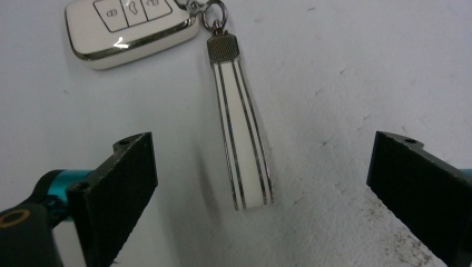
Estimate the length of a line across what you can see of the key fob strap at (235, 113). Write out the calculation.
True size ≈ 1.7 cm
Endpoints: (221, 116), (254, 111)
Size in the image = sqrt((254 - 221)^2 + (116 - 111)^2) = 33 px
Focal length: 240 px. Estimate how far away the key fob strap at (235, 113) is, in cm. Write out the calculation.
Depth = focal length * true size / size in the image = 240 * 1.7 / 33 = 12.4 cm
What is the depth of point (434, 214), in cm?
6.6
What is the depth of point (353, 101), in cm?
12.8
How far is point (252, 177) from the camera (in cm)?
11.1
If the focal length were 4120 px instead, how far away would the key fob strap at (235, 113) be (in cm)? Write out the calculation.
Depth = focal length * true size / size in the image = 4120 * 1.7 / 33 = 212.2 cm
